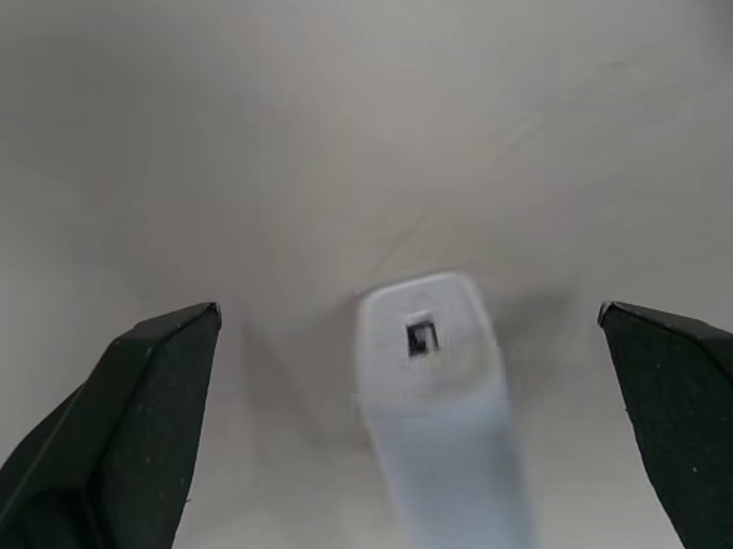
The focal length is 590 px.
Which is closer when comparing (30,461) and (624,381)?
(30,461)

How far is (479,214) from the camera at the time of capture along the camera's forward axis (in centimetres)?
10.3

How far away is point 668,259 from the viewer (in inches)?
4.20

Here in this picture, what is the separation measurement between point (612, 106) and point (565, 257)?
27 millimetres

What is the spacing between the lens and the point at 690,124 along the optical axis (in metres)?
0.096

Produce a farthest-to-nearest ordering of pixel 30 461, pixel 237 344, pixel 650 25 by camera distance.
pixel 237 344, pixel 650 25, pixel 30 461

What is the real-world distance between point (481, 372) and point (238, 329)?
1.84 inches

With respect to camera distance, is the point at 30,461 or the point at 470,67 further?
the point at 470,67

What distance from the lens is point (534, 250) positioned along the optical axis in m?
0.106

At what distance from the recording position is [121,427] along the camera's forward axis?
2.49 inches

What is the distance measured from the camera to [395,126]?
0.096 m

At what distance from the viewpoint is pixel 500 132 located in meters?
0.097

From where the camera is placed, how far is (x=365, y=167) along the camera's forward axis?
0.100m

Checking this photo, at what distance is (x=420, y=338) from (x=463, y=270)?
15 millimetres

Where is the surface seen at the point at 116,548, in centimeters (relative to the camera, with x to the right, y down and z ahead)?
(-2.7, 3.0, 6.2)

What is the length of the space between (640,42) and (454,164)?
0.034 metres

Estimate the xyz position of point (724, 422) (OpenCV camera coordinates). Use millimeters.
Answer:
(44, 18, 71)
